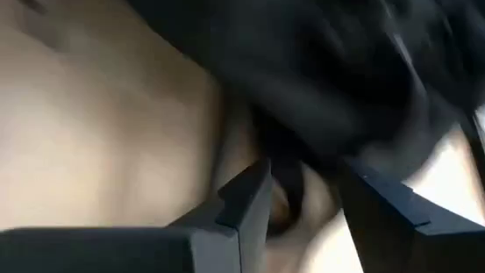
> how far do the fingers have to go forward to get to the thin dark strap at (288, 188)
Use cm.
10.0 centimeters
